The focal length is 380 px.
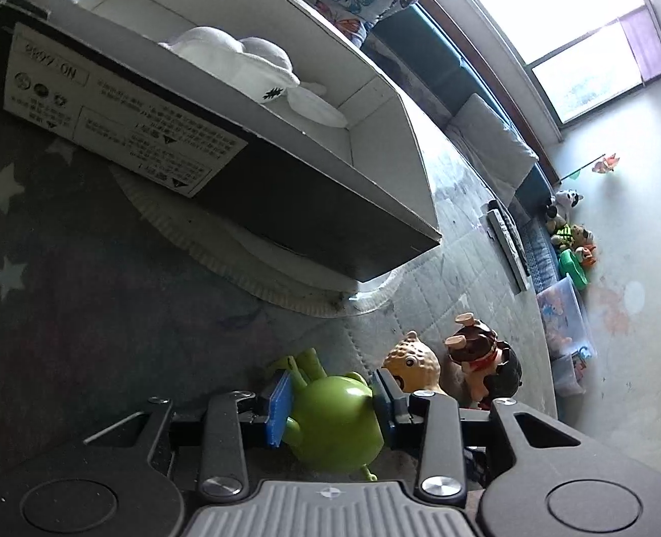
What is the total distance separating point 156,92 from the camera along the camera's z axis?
124 mm

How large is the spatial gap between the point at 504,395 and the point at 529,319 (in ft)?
1.148

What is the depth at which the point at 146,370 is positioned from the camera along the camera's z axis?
0.472 ft

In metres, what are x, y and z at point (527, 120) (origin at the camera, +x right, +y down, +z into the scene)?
(1.531, -1.179, 2.488)

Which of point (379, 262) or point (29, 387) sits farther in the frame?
point (379, 262)

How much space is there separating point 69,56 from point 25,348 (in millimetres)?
114

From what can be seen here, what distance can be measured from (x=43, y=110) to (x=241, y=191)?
0.112m

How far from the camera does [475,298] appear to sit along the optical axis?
43.2 centimetres

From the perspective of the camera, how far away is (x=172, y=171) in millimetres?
170

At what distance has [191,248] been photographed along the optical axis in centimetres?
18.7

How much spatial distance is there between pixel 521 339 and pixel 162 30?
23.31 inches

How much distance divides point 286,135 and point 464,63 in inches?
79.39

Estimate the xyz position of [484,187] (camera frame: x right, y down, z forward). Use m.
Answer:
(0.322, -0.173, 0.730)

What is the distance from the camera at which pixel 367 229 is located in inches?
8.57

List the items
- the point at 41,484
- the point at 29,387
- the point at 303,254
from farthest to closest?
the point at 303,254 > the point at 29,387 > the point at 41,484

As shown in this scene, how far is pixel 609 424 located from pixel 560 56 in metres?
2.610

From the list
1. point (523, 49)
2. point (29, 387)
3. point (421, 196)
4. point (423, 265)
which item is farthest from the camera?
point (523, 49)

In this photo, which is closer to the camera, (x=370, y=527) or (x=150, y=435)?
(x=370, y=527)

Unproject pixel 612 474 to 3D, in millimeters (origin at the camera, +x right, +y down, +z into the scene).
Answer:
(54, 39, 49)

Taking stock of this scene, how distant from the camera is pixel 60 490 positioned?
47mm

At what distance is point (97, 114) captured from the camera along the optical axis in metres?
0.131

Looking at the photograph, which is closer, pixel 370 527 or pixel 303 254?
pixel 370 527

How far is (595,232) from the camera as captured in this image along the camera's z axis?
204.1 centimetres
